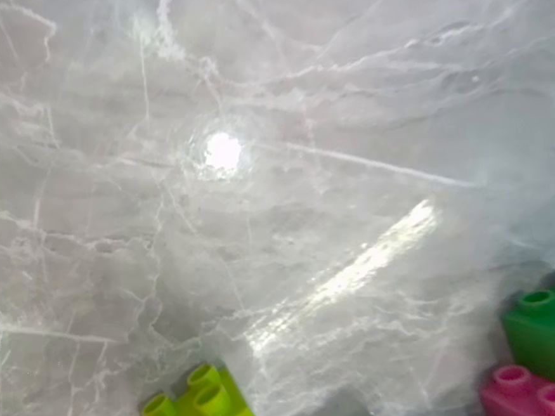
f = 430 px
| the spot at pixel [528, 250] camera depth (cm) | 16.4 |
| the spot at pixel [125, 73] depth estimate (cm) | 12.4 |
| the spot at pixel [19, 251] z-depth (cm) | 11.2 |
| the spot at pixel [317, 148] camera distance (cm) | 14.1 |
